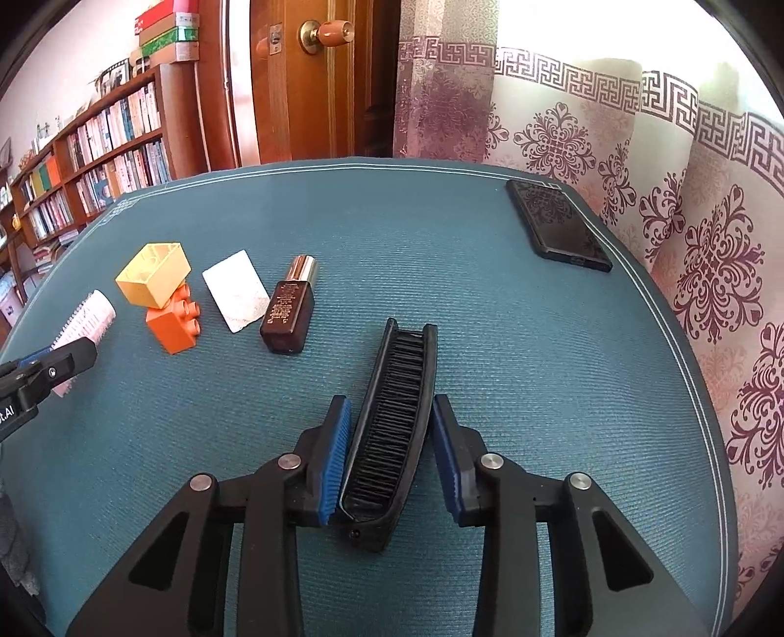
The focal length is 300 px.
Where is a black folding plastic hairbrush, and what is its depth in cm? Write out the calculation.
Position in the image: (397, 427)
Opposite edges: (355, 424), (423, 444)
Size in the image = sqrt((423 - 355)^2 + (444 - 424)^2) = 71 px
Physical size: about 2.6 cm
Distance = focal length * physical size / size in the image = 300 * 2.6 / 71 = 11.0 cm
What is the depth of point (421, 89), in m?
0.40
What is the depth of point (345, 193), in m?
0.29
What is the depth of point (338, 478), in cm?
8.5
